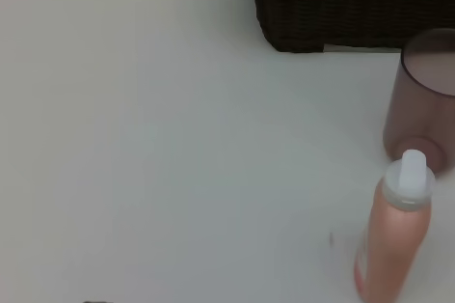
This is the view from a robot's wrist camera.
Query: Suppose a sheet of paper hides the photo's left half. Would most of the translucent mauve cup be hidden?
Result: no
Query: Does the translucent mauve cup come before or after the image centre in a right-to-left scan?
Result: before
Query: After rotating the image 180 degrees, would the translucent mauve cup be shown higher than the white cap near 411,180?
Result: no
